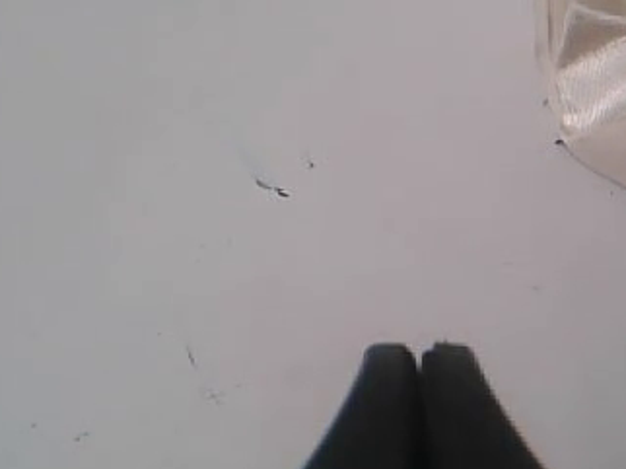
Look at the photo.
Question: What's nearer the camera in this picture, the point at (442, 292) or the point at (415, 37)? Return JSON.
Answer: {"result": "point at (442, 292)"}

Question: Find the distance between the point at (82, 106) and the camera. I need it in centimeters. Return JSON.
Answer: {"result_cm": 37.1}

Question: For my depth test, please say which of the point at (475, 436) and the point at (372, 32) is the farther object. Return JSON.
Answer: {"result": "point at (372, 32)"}

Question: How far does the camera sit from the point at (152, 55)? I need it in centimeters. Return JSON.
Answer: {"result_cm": 38.9}

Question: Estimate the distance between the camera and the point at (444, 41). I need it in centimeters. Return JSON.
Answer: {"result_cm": 37.8}

